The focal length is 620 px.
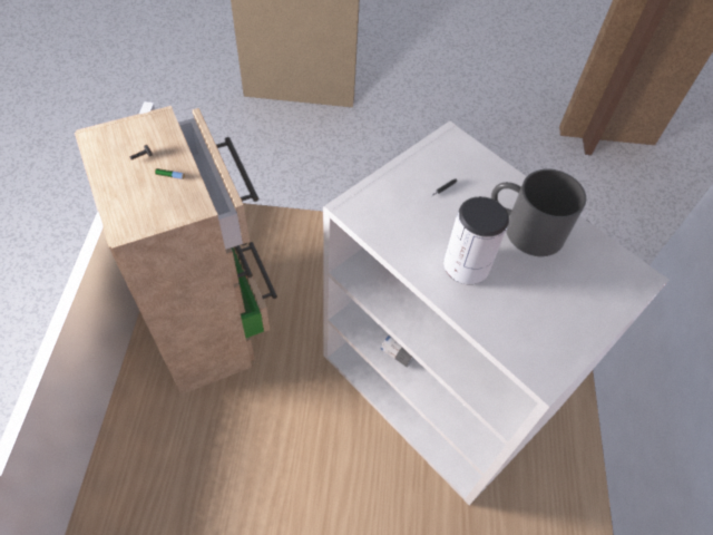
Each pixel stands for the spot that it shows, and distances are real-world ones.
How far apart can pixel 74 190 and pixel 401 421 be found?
180.6cm

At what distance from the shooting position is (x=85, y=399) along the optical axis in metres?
1.19

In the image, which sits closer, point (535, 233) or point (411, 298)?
point (535, 233)

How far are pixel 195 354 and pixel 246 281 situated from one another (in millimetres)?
175

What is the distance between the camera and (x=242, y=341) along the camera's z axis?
4.111 feet

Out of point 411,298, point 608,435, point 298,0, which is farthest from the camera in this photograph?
point 298,0

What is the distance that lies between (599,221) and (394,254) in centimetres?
185.1

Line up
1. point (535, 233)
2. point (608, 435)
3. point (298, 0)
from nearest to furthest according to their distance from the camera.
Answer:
point (535, 233) → point (608, 435) → point (298, 0)

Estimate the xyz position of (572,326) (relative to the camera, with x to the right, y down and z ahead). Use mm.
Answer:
(296, 80, 855)

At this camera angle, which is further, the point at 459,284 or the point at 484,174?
the point at 484,174

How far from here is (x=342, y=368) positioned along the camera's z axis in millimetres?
1355

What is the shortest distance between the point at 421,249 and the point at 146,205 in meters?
0.41

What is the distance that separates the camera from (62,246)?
2.32 metres

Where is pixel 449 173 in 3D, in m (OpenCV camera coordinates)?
(0.150, -0.151, 1.002)

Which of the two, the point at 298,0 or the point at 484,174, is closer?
the point at 484,174

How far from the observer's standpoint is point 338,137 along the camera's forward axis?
270.0 cm

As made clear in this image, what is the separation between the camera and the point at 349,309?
124.3 cm

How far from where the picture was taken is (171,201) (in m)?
0.93

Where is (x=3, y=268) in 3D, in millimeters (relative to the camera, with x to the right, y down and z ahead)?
(-1278, 2, 2259)

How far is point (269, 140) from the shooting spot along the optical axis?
2.67 meters

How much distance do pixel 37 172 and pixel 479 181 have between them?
7.022 feet

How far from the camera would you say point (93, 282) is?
1.17 metres

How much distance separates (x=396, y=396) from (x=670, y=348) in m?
0.72
